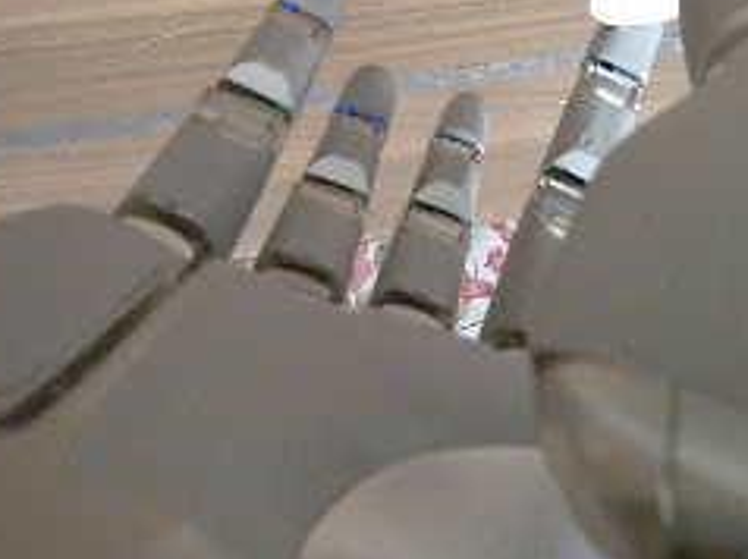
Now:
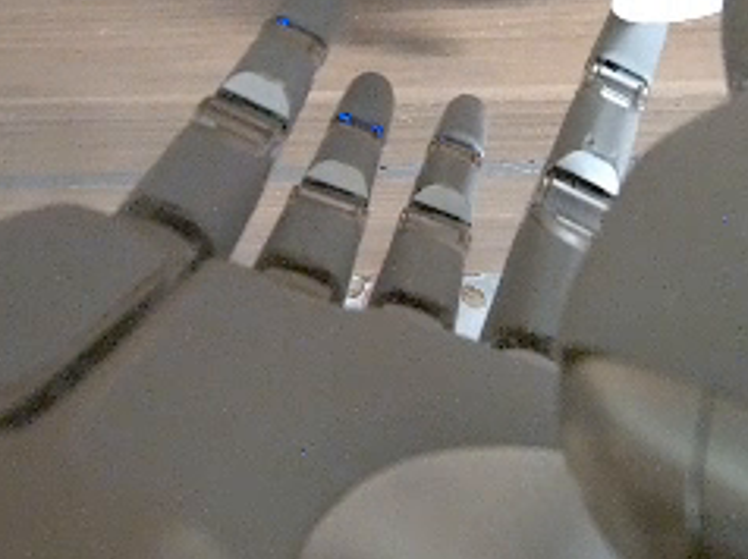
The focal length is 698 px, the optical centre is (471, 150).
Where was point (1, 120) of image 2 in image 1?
out of view
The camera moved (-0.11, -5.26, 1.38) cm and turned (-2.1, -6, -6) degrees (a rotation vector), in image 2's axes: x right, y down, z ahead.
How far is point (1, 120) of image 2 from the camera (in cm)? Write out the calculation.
In image 1: out of view, so can't triangulate
Depth by eye ≈ 27.6 cm
